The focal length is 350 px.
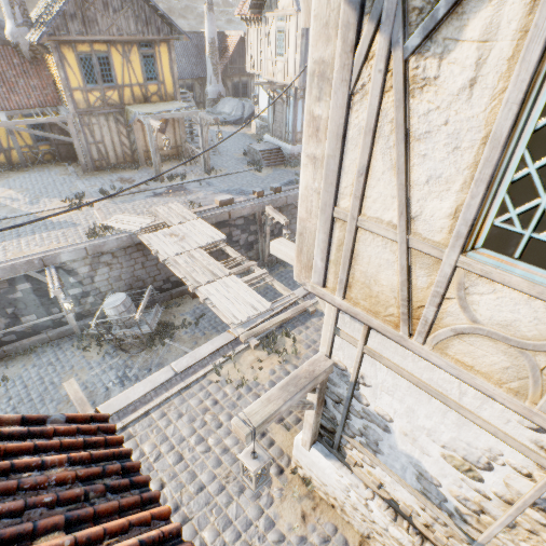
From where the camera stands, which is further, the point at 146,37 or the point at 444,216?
the point at 146,37

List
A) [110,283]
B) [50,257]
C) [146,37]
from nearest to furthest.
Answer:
1. [50,257]
2. [110,283]
3. [146,37]

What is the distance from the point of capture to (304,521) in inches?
213

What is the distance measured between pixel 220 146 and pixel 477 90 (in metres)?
23.9

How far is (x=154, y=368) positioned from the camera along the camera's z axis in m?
12.1

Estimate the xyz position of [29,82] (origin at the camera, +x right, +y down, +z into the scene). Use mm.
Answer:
(-13244, -10245, 19278)

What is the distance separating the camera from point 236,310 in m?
9.48

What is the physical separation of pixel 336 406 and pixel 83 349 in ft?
37.0

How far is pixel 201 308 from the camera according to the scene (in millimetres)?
14999

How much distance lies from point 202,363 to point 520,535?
636cm

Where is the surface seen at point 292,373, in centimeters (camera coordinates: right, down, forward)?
(24, 127, 423)

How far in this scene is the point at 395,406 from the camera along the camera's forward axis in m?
4.01

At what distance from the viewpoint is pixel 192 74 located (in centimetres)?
3062

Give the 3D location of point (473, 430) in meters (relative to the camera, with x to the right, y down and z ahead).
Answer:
(1.97, 1.56, 3.35)

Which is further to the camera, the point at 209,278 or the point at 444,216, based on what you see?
the point at 209,278

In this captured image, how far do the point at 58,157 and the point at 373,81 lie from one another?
2315 cm

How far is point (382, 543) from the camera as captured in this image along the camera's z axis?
486 cm

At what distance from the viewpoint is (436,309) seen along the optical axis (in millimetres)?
2908

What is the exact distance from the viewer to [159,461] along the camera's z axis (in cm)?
616

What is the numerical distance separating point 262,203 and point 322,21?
44.8ft

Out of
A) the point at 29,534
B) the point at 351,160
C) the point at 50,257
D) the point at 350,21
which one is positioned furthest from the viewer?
the point at 50,257

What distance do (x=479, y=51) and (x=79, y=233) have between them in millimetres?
14413
